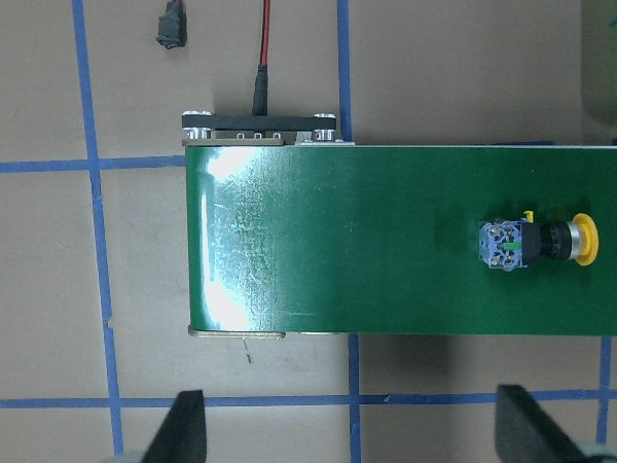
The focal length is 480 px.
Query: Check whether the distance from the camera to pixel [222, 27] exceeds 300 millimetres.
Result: yes
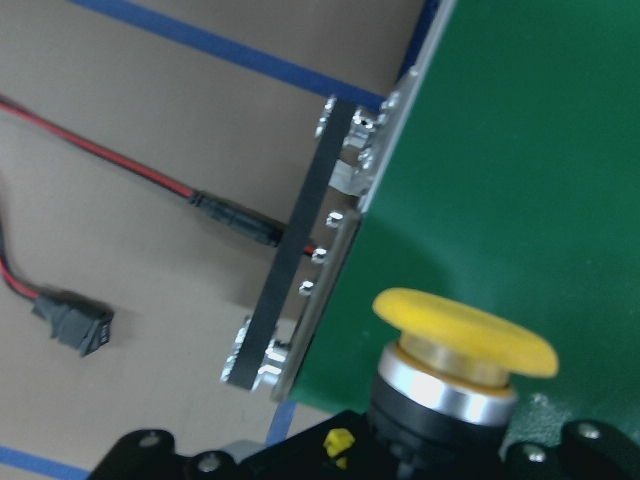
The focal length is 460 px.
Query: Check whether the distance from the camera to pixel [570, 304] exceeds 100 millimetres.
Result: yes
